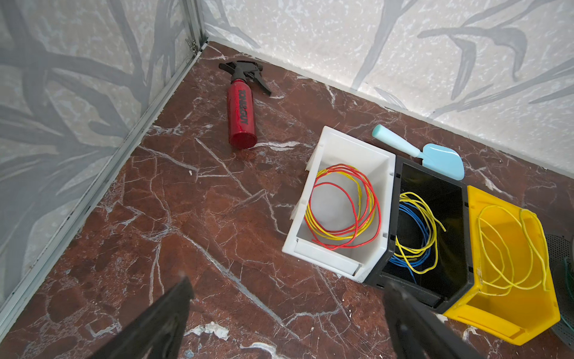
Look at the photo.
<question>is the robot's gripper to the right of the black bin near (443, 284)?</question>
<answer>no</answer>
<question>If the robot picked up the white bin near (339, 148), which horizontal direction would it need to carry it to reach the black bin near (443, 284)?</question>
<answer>right</answer>
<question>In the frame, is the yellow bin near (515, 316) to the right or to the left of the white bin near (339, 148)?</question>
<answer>right</answer>
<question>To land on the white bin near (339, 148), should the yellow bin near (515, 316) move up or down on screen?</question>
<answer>up</answer>
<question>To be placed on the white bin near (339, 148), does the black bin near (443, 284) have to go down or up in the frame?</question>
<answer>up</answer>
